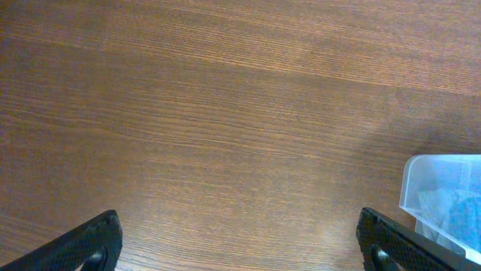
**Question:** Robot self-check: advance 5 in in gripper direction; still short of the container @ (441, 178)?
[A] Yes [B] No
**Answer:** A

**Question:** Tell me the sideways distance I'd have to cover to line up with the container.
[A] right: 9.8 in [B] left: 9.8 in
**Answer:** A

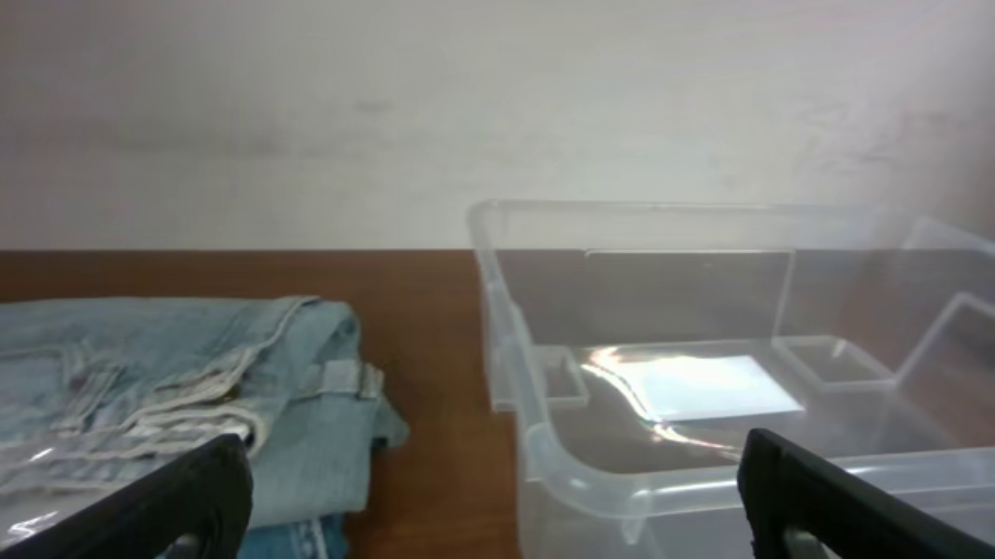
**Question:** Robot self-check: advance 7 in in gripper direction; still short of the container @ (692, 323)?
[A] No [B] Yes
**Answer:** B

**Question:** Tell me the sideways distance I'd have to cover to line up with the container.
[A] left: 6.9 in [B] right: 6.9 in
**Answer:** B

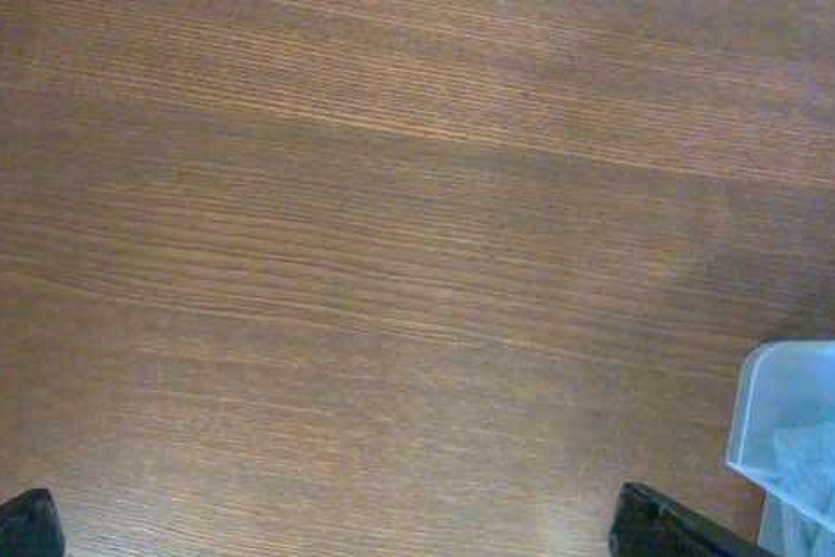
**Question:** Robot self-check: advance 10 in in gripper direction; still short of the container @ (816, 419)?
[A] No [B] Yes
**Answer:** A

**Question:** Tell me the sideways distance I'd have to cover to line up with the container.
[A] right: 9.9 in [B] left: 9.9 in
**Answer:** A

